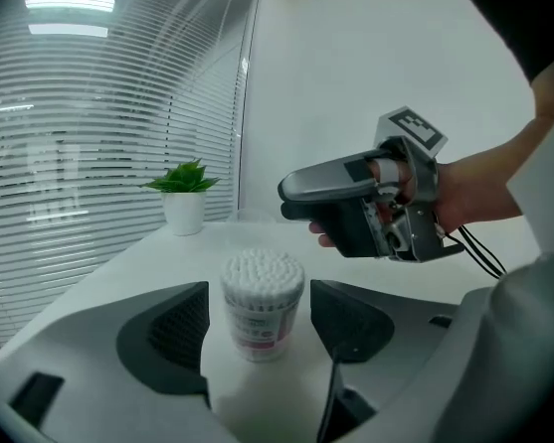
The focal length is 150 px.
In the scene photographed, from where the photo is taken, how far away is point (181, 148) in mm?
397

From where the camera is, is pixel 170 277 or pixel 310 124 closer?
pixel 170 277

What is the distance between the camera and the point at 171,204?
26.3 centimetres

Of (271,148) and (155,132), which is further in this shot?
(271,148)

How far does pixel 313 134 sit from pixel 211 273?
0.584 metres

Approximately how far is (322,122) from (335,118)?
0.176 feet

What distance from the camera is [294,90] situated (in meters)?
0.503

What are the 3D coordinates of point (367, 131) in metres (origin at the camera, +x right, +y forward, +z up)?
(0.348, 0.465, 0.333)

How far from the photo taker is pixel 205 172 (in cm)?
49.6

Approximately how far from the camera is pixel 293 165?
0.580m

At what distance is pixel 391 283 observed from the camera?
20.0cm

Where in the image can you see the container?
(262,301)

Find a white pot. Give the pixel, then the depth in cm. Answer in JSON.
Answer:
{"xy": [185, 197], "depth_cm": 26.5}

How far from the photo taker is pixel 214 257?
0.785 ft

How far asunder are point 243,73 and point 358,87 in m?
0.509

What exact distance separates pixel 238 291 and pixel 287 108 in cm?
68.8

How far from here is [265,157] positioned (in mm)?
608

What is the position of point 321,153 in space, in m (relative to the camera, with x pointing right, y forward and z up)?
(0.176, 0.537, 0.262)

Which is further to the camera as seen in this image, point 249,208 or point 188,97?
point 249,208
